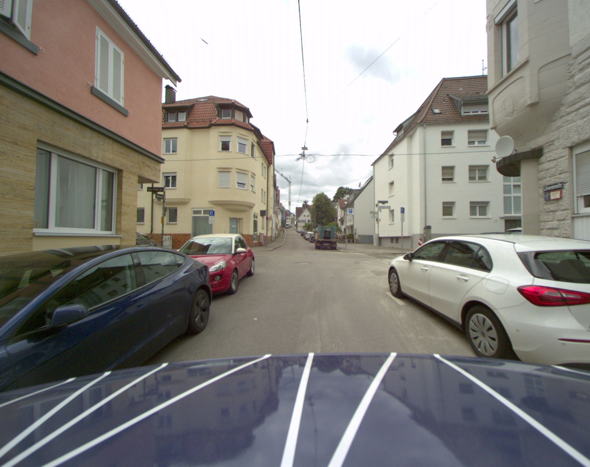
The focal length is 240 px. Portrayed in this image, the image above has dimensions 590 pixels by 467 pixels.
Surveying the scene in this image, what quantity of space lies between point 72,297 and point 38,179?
13.3 feet

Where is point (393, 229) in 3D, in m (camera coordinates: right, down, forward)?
(9.63, -0.38, 23.11)

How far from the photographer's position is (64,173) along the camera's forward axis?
6454mm

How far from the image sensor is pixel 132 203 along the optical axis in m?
8.13

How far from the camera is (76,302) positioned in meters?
3.62

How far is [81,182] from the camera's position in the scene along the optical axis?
6.83 meters

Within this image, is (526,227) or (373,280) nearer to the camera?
(526,227)

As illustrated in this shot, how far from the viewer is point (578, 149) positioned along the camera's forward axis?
4.77 metres

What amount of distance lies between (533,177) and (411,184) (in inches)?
594

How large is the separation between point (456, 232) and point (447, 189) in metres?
3.25

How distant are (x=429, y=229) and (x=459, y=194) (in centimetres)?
345

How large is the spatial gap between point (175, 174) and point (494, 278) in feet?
76.8

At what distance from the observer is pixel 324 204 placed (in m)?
62.8

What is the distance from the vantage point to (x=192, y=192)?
21.7 m

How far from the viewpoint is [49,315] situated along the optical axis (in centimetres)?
204

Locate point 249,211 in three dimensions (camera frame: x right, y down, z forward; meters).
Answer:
(-4.05, -1.99, 22.70)

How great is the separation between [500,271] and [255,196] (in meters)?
21.3

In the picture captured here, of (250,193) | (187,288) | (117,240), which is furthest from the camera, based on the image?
(250,193)

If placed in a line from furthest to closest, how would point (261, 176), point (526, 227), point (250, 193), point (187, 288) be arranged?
point (261, 176) → point (250, 193) → point (526, 227) → point (187, 288)

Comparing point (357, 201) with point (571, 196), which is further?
point (357, 201)

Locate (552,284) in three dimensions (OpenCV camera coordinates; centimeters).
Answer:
(248, 48, 218)

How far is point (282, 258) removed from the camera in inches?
548

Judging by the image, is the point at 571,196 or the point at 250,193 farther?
the point at 250,193
